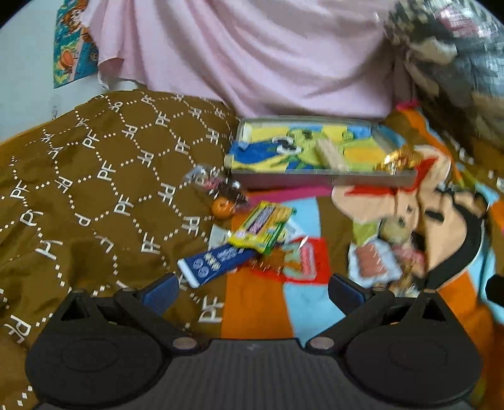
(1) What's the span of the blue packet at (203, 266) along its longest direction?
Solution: Approximately 0.076 m.
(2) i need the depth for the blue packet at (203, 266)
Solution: About 0.265 m from the camera.
